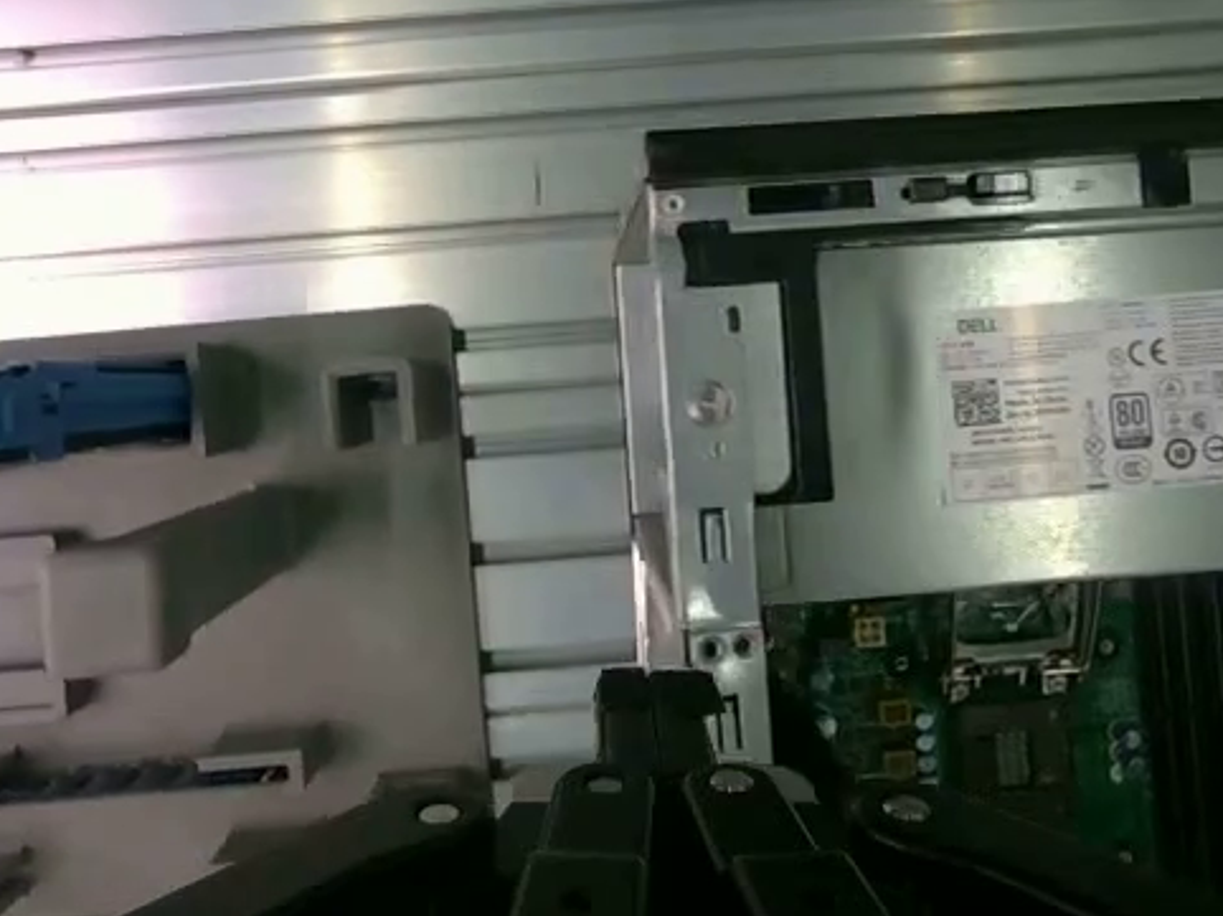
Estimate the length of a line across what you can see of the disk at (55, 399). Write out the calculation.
Physical span ≈ 2.5 cm
Edge pixels: (52, 360), (60, 459)
Span in the image = √((60 − 52)² + (459 − 360)²) = 99 px
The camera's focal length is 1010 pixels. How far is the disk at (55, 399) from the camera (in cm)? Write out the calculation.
Depth = focal length × physical span ÷ span in the image = 1010 × 2.5 ÷ 99 = 25.5 cm
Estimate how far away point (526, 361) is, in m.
0.378
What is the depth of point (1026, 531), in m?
0.219
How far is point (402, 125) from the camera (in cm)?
38.1
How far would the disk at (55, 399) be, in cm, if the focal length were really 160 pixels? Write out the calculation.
Depth = focal length × physical span ÷ span in the image = 160 × 2.5 ÷ 99 = 4.0 cm
